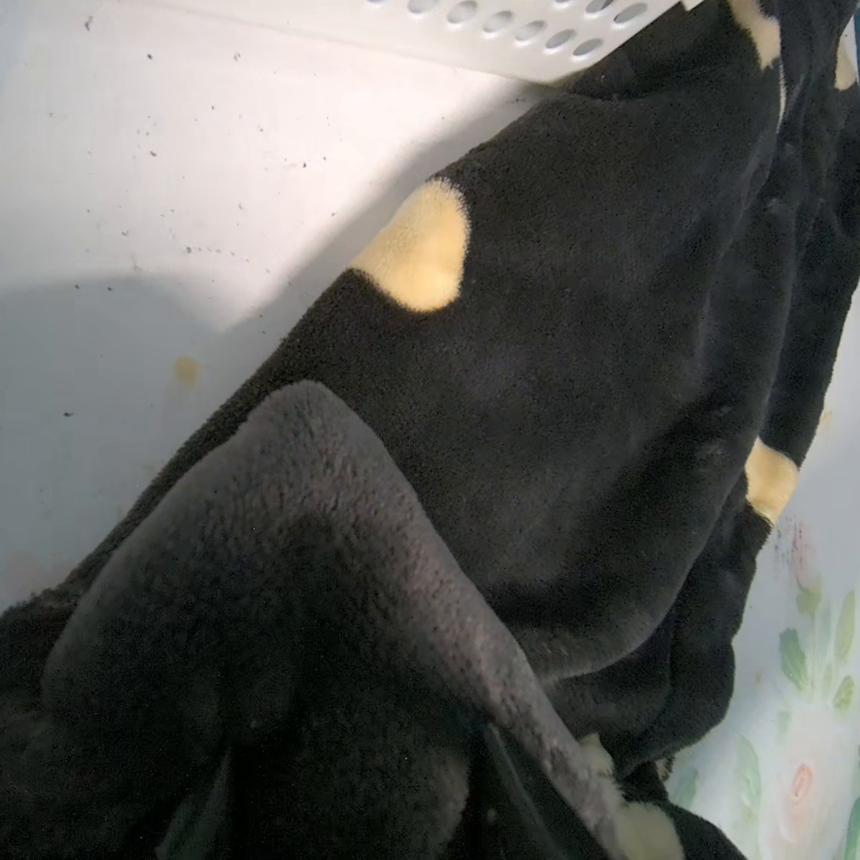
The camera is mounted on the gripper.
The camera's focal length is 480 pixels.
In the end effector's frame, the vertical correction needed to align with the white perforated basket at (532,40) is 12.4 cm up.
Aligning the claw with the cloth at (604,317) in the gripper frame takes 8.1 cm to the right and 5.1 cm up.
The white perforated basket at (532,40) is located 17.9 cm from the end effector's fingertips.
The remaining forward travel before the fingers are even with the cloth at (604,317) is 10.0 cm.
